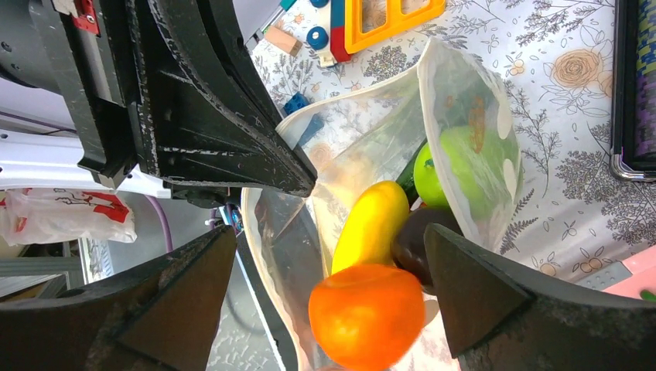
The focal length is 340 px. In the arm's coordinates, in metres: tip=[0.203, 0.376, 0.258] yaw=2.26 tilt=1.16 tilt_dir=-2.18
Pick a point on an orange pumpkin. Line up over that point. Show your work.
Orange pumpkin: pixel (365, 308)
Going straight down, the gripper lands at: (417, 242)
Offset right in the image ≈ -0.010 m
Offset up in the image ≈ -0.040 m
Image right, in the arm's axes = (cos(yaw), sin(yaw)) = (cos(2.26), sin(2.26)) = (-0.636, 0.772)
Image up, in the arm's axes = (-sin(yaw), cos(yaw)) = (-0.772, -0.636)
Move = offset right × image right + offset up × image up = -0.010 × (-0.636, 0.772) + (-0.040) × (-0.772, -0.636) = (0.037, 0.018) m
Goal = tip + move = (0.203, 0.376) + (0.037, 0.018) = (0.240, 0.394) m
Length of the move = √(0.037² + 0.018²) = 0.041 m
Lined up to begin with (within 0.02 m)? 0.041 ≥ 0.02, so no
